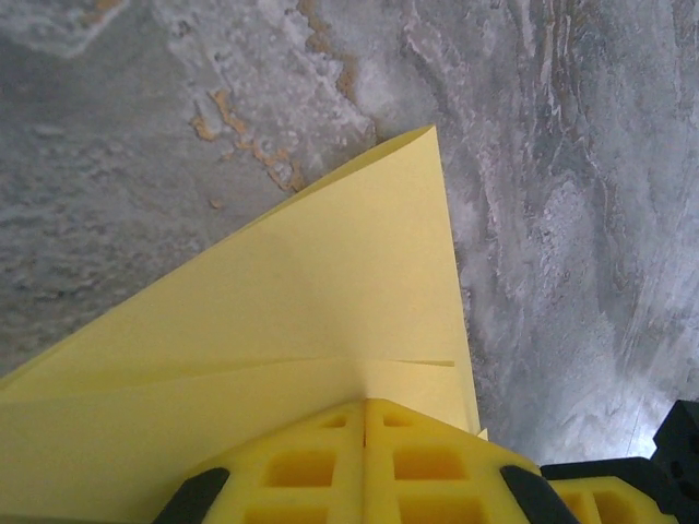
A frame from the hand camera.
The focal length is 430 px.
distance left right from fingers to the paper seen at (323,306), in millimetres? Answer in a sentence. In the left-right direction, the paper is displaced from the claw by 7 millimeters to the left.
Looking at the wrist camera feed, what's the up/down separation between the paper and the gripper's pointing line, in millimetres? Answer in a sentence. In the wrist view, the vertical jog that puts the tool tip in line with the paper is 29 millimeters up.
